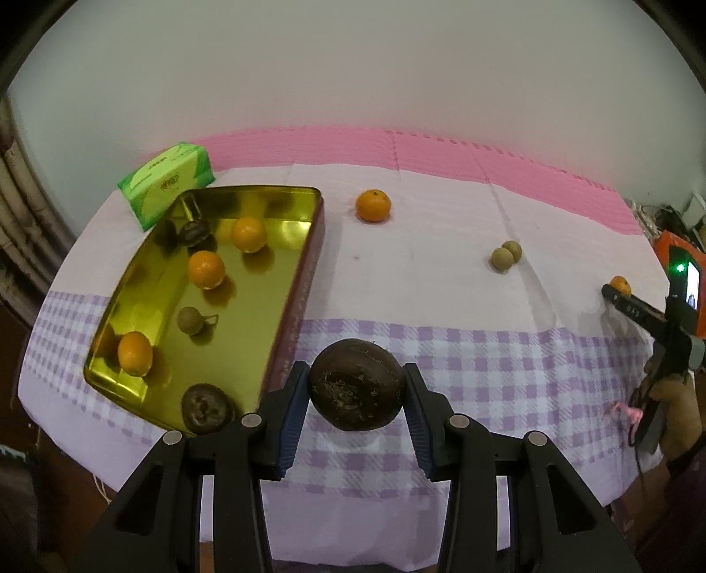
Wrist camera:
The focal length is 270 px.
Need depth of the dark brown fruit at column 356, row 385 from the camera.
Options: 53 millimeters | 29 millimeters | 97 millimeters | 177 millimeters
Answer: 97 millimeters
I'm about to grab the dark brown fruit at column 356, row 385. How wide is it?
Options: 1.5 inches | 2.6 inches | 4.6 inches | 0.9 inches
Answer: 1.5 inches
